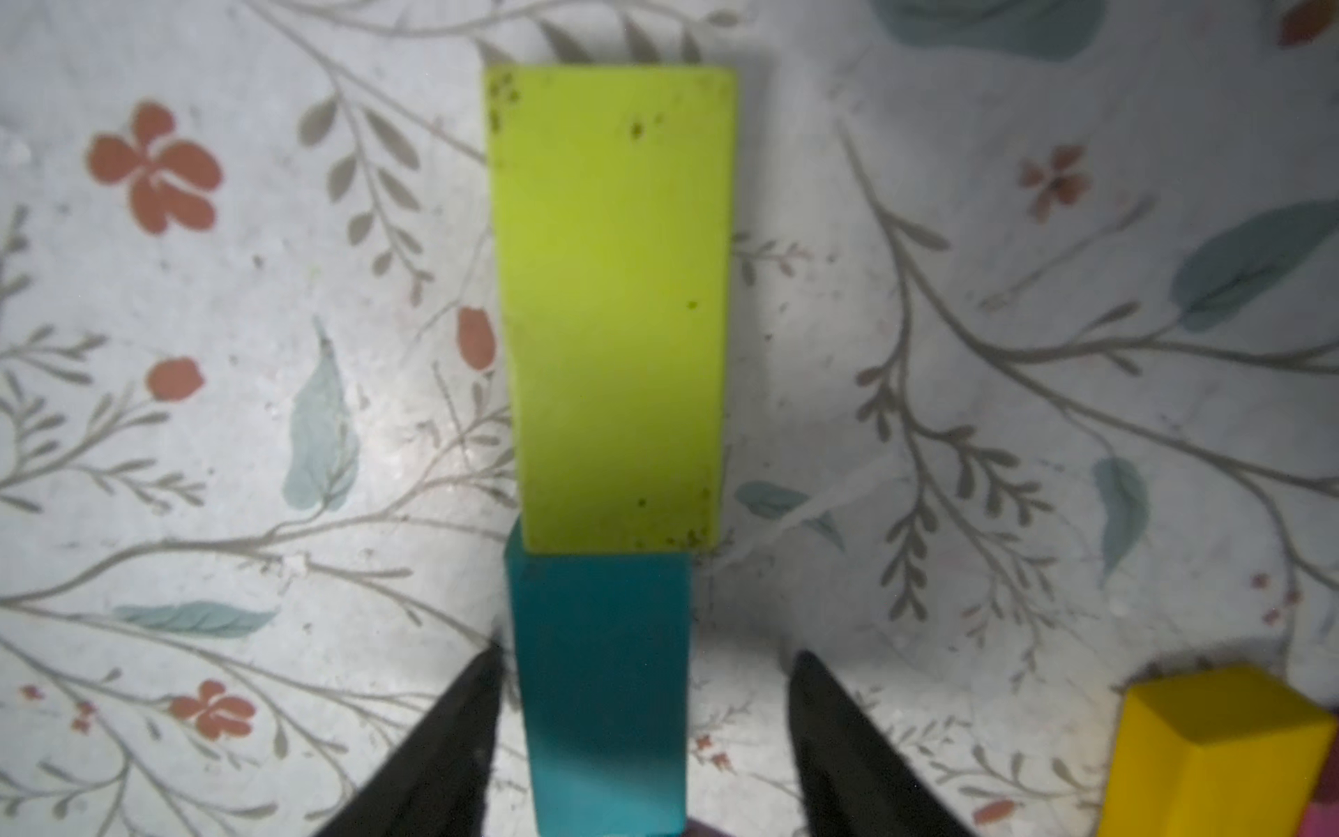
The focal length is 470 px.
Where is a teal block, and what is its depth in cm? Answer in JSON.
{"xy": [602, 689], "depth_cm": 7.9}
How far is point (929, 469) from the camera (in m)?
0.086
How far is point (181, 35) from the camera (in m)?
0.062
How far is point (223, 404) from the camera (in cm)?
7.7
